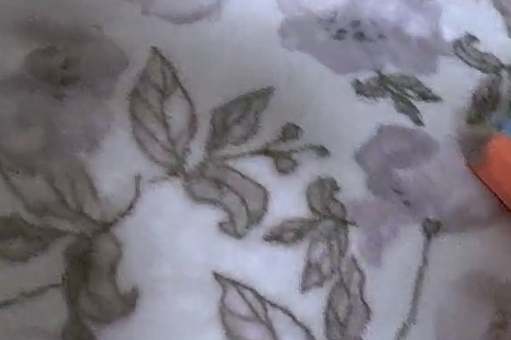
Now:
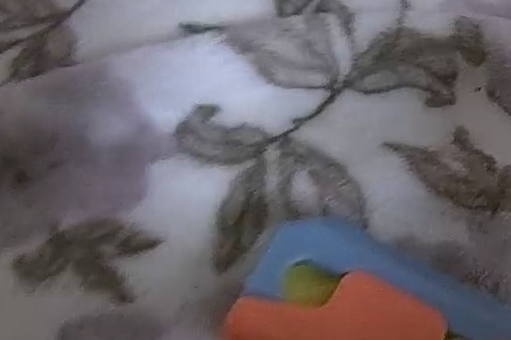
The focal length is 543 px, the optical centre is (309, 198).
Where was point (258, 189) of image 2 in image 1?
[496, 89]
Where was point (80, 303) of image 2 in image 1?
[395, 117]
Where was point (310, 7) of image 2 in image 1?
out of view
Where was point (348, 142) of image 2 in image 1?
out of view
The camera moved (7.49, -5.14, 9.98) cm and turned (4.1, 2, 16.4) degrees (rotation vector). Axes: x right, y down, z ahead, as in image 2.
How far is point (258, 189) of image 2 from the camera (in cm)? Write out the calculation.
Match in image 1: (496, 89)
Lens distortion: too large to triangulate
Estimated depth ≈ 14.1 cm
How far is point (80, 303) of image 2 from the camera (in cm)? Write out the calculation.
Match in image 1: (395, 117)
Lens distortion: too large to triangulate
Estimated depth ≈ 12.4 cm
